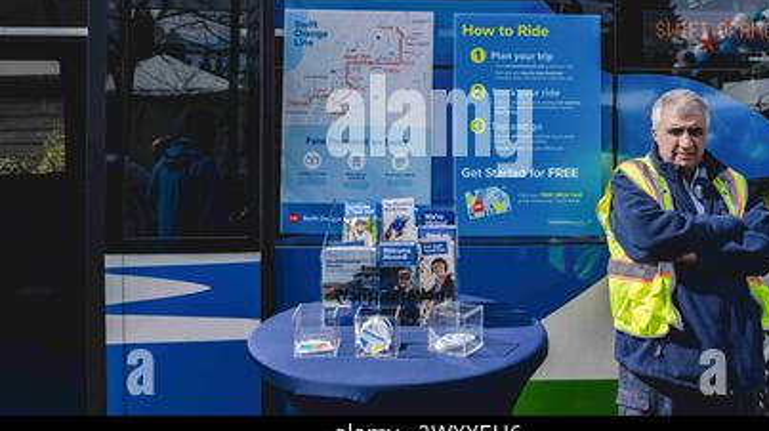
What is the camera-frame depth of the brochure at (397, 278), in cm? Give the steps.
Edges: (398, 242), (400, 324)
Actual size across the line of sight ≈ 30.0 cm
Apparent size = √((400 - 398)² + (324 - 242)²) = 82 px
Focal length ≈ 770 px
Depth = focal length × actual size / apparent size = 770 × 30.0 / 82 = 281.7 cm
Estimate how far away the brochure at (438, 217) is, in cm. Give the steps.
Edges: (416, 216), (455, 215)
Actual size across the line of sight ≈ 15.4 cm
Apparent size = √((455 - 416)² + (216 - 215)²) = 39 px
Depth = focal length × actual size / apparent size = 770 × 15.4 / 39 = 304.1 cm
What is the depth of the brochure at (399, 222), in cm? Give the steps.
Edges: (399, 198), (399, 241)
Actual size across the line of sight ≈ 17.2 cm
Apparent size = 241 - 198 = 43 px
Depth = focal length × actual size / apparent size = 770 × 17.2 / 43 = 308.0 cm
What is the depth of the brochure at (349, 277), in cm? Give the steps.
Edges: (347, 245), (347, 302)
Actual size across the line of sight ≈ 20.7 cm
Apparent size = 302 - 245 = 57 px
Depth = focal length × actual size / apparent size = 770 × 20.7 / 57 = 279.6 cm
